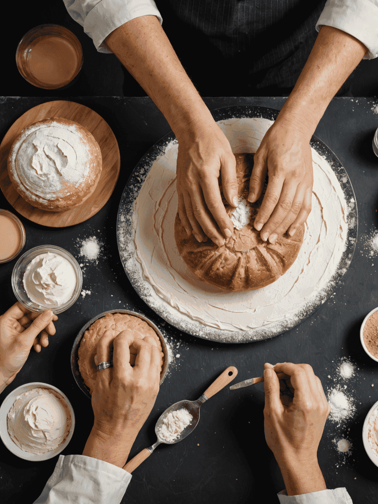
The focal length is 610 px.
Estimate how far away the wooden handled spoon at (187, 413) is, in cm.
99.3
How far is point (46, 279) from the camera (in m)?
0.98
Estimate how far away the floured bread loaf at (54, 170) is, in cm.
95.6
